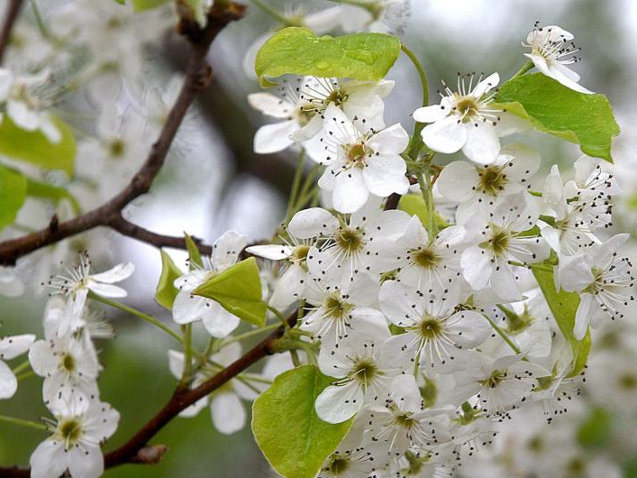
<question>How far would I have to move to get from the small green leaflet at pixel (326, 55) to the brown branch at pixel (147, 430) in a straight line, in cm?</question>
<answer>Roughly 8.8 cm.</answer>
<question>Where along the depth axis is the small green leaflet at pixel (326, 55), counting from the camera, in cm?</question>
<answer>Roughly 27.5 cm.</answer>
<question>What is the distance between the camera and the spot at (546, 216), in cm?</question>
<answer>Roughly 27.5 cm.</answer>
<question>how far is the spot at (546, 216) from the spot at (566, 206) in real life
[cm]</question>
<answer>Roughly 0.4 cm.</answer>
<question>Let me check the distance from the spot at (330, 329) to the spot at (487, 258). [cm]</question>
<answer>Roughly 3.3 cm.</answer>
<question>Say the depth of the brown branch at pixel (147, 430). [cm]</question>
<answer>Roughly 29.7 cm.</answer>
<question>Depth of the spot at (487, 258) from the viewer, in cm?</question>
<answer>Roughly 26.3 cm.</answer>
